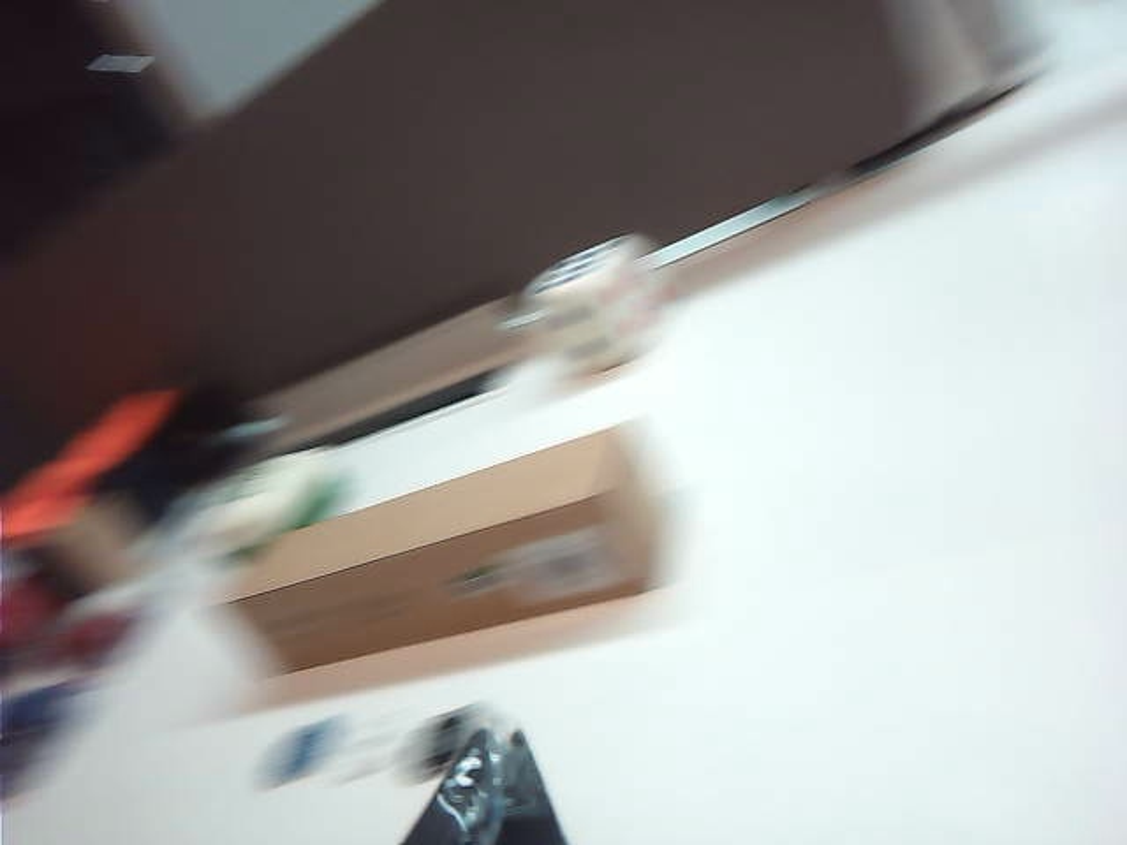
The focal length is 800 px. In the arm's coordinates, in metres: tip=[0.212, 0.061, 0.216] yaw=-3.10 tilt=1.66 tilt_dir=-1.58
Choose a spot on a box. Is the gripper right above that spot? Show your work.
Box: pixel (546, 532)
Spot straight below the gripper: below the picture
Error right in the picture ≈ -0.089 m
Error up in the picture ≈ 0.280 m
Picture right, in the arm's axes = (cos(yaw), sin(yaw)) = (cos(-3.10), sin(-3.10)) = (-0.999, -0.042)
Picture up, in the arm's axes = (-sin(yaw), cos(yaw)) = (0.042, -0.999)
Move = error right · picture right + error up · picture up = -0.089 · (-0.999, -0.042) + 0.280 · (0.042, -0.999) = (0.101, -0.276) m
New position = tip + move = (0.212, 0.061) + (0.101, -0.276) = (0.313, -0.215) m
Length of the move = √(0.101² + (-0.276)²) = 0.294 m
Lined up (within 0.02 m)? 0.294 ≥ 0.02, so no
